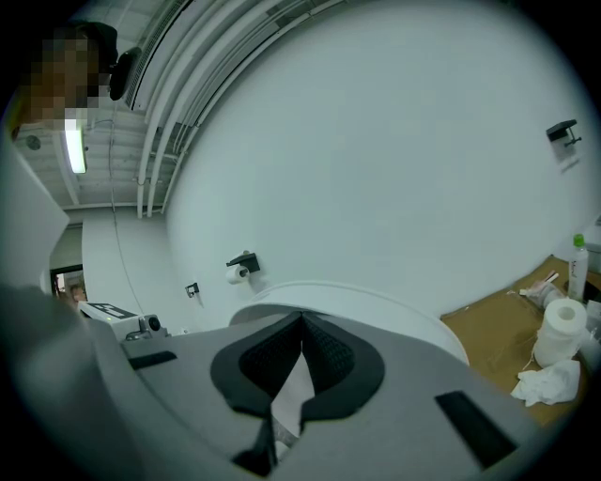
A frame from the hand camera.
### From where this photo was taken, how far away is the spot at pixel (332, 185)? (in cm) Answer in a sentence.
The z-distance from the camera to the spot at pixel (332, 185) is 49.2 cm.

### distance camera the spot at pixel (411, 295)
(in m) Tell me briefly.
The depth of the spot at pixel (411, 295) is 0.388 m.

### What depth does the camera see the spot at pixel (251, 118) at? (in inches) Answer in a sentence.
The spot at pixel (251, 118) lies at roughly 26.4 in from the camera.

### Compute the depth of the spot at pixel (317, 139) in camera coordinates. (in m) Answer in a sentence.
From the viewpoint of this photo, the spot at pixel (317, 139) is 0.495 m away.

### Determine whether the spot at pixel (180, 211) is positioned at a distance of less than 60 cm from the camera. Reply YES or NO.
NO

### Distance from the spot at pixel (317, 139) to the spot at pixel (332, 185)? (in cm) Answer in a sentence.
The distance of the spot at pixel (332, 185) from the spot at pixel (317, 139) is about 21.2 cm.

